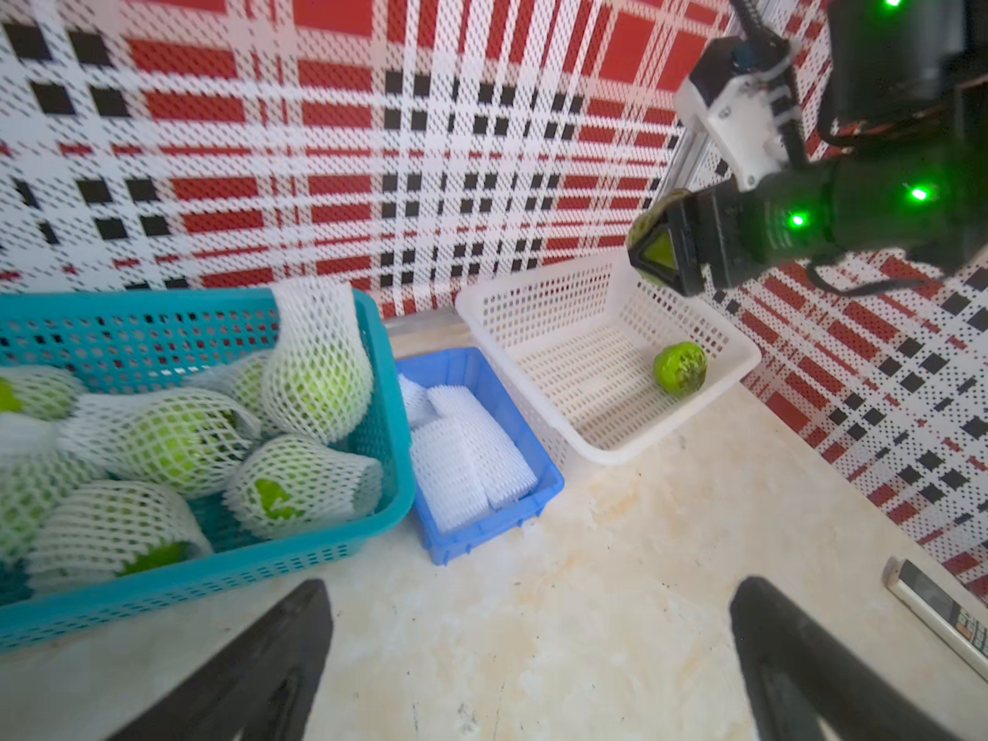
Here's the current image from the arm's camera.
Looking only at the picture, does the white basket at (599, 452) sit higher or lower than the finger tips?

The white basket at (599, 452) is higher in the picture.

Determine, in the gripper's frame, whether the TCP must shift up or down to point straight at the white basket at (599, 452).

Shift down.

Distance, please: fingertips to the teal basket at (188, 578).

It measures 24.8 centimeters.

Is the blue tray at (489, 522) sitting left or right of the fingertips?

Pretty sure it's left.

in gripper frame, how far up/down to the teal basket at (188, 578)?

Go 11.9 centimeters down.

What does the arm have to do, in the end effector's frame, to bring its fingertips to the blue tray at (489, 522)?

It's 3.5 centimeters left, 18.2 centimeters down and 19.7 centimeters forward in the gripper's frame.

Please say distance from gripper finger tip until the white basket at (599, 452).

Distance is 28.5 centimeters.

